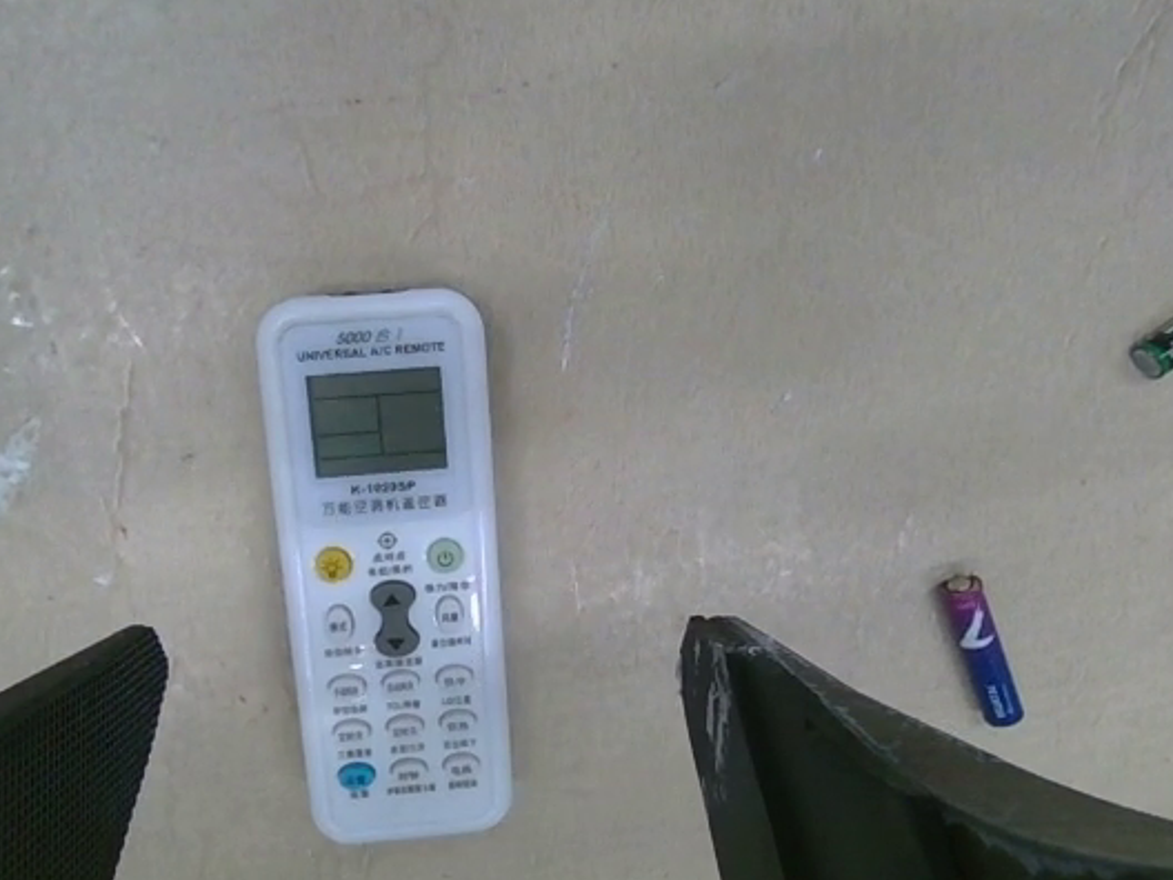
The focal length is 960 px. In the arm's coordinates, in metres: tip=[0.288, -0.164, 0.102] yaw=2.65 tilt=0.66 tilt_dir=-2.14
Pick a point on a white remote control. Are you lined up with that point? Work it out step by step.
White remote control: pixel (376, 390)
Where the gripper would land, going straight down: (427, 529)
Error right in the image ~ -0.011 m
Error up in the image ~ 0.031 m
Image right, in the arm's axes = (cos(yaw), sin(yaw)) = (cos(2.65), sin(2.65)) = (-0.882, 0.472)
Image up, in the arm's axes = (-sin(yaw), cos(yaw)) = (-0.472, -0.882)
Move = error right * image right + error up * image up = -0.011 * (-0.882, 0.472) + 0.031 * (-0.472, -0.882) = (-0.005, -0.033) m
New position = tip + move = (0.288, -0.164) + (-0.005, -0.033) = (0.283, -0.197) m
Distance to move = sqrt((-0.005)**2 + (-0.033)**2) = 0.033 m
Lined up (within 0.02 m)? 0.033 >= 0.02, so no
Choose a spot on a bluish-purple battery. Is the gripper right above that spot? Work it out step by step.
Bluish-purple battery: pixel (971, 621)
Where the gripper would land, going straight down: (427, 529)
Error right in the image ~ 0.141 m
Error up in the image ~ -0.029 m
Image right, in the arm's axes = (cos(yaw), sin(yaw)) = (cos(2.65), sin(2.65)) = (-0.882, 0.472)
Image up, in the arm's axes = (-sin(yaw), cos(yaw)) = (-0.472, -0.882)
Move = error right * image right + error up * image up = 0.141 * (-0.882, 0.472) + (-0.029) * (-0.472, -0.882) = (-0.111, 0.092) m
New position = tip + move = (0.288, -0.164) + (-0.111, 0.092) = (0.177, -0.072) m
Distance to move = sqrt((-0.111)**2 + 0.092**2) = 0.144 m
Lined up (within 0.02 m)? 0.144 >= 0.02, so no
